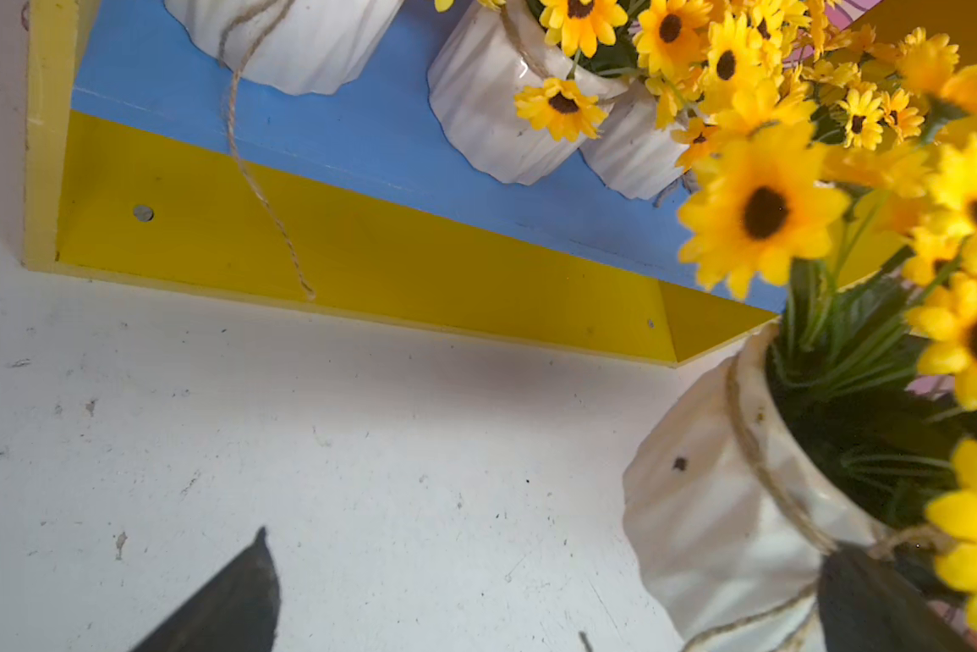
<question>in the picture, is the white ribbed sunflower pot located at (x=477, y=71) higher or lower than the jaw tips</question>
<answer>The white ribbed sunflower pot located at (x=477, y=71) is higher in the picture.</answer>
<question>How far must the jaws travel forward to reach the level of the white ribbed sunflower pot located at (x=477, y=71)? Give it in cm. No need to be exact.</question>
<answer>Approximately 22 cm.</answer>
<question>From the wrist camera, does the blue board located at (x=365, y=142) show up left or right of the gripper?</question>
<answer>Left, no doubt.</answer>
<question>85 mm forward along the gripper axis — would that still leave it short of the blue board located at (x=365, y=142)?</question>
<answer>Yes</answer>
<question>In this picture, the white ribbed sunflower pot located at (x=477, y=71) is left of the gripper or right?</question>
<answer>Pretty sure it's left.</answer>
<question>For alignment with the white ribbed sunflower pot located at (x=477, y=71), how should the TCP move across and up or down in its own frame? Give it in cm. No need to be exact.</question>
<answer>The gripper should go 3 cm left and 4 cm up.</answer>
